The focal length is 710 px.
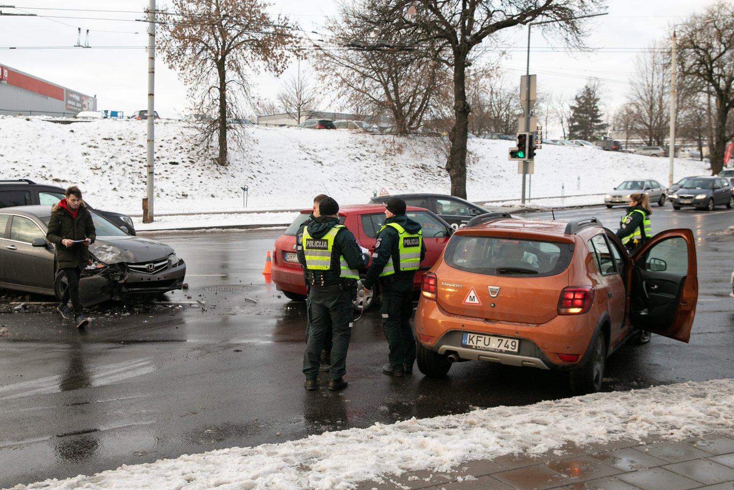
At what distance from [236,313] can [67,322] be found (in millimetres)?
2272

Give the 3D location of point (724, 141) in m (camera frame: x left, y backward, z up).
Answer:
(-27.90, -57.27, 8.08)

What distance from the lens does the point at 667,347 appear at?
28.3 ft

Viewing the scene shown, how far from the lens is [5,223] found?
10788 mm

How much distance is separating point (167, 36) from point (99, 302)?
26.7 metres

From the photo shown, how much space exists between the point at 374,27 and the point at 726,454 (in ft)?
91.7

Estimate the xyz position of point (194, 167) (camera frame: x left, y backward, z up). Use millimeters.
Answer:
(9140, -37317, 4106)

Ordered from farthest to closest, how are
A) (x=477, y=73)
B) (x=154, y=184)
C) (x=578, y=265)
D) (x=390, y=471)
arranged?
(x=477, y=73) > (x=154, y=184) > (x=578, y=265) > (x=390, y=471)

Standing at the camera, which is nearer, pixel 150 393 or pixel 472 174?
pixel 150 393

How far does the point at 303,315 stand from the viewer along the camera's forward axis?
32.9 feet

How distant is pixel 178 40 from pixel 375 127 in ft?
64.1

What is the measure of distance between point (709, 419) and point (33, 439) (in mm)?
4969

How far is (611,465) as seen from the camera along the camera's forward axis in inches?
180

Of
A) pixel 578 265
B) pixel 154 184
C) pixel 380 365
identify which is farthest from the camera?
pixel 154 184

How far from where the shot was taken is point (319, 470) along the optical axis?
4.33 meters

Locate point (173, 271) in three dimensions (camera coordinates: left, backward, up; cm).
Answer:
(287, -1048, -40)

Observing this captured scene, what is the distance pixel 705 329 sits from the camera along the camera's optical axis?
964cm

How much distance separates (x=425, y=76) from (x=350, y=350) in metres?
34.8

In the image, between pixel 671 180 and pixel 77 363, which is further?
pixel 671 180

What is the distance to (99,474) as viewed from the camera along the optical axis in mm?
4292

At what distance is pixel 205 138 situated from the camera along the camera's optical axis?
37.6m

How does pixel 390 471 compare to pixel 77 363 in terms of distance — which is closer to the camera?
pixel 390 471

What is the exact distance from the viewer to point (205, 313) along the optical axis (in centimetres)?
1005
